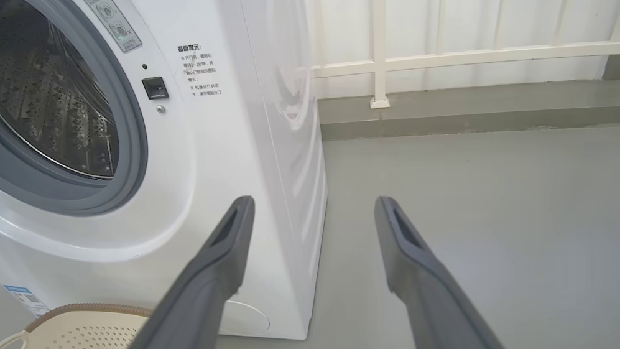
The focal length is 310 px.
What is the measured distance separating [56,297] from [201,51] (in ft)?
1.858

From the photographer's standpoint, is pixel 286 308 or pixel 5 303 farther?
pixel 5 303

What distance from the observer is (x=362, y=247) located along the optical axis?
2.282ft

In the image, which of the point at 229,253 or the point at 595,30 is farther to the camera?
the point at 595,30

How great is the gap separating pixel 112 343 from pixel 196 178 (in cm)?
39.5

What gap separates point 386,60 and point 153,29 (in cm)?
87.4

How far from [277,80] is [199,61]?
0.412 feet

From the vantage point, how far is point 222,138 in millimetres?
297

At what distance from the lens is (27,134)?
0.454 meters

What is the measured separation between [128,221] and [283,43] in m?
0.322

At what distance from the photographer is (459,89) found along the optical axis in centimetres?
114.3

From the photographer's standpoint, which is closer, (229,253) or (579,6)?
(229,253)

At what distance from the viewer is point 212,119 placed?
287 mm

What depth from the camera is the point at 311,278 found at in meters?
0.566

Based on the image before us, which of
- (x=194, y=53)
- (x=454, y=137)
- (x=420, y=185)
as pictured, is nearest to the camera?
(x=194, y=53)

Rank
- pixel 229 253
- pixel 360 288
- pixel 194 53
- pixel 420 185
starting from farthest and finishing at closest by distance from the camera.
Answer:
pixel 420 185 → pixel 360 288 → pixel 194 53 → pixel 229 253

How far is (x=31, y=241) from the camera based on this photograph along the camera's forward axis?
456mm

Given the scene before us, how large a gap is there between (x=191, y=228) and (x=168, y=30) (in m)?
0.235

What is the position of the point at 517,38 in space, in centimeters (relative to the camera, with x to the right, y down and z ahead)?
(68.2, -44.4, 96.7)

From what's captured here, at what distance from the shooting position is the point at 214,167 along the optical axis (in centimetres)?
32.1

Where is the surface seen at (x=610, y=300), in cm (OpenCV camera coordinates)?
(50.8, 21.3, 51.3)

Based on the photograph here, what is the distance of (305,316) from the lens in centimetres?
49.9

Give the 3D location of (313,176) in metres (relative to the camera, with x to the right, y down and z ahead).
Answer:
(0.006, 0.004, 0.598)
